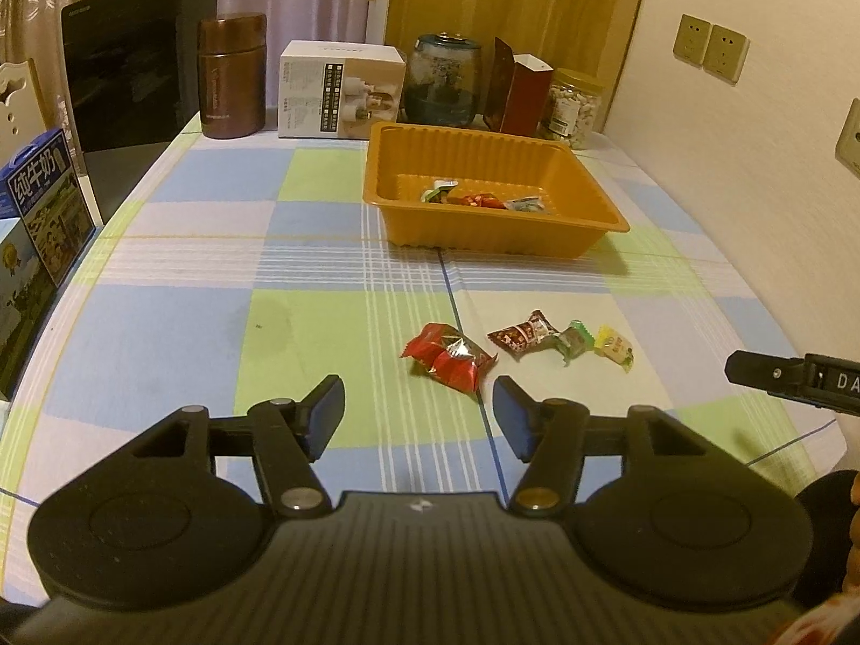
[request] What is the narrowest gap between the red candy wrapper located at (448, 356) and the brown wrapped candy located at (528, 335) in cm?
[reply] 2.8
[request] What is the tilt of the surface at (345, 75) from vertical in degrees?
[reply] 2
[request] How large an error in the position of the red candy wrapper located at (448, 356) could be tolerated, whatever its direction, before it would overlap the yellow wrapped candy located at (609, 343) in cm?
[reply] 10.2
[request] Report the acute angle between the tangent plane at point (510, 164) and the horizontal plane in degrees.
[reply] 76
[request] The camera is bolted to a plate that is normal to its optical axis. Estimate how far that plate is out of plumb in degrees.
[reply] 47
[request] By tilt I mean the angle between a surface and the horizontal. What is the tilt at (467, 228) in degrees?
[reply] 73
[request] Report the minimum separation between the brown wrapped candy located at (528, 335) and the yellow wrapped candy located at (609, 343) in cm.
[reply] 4.1
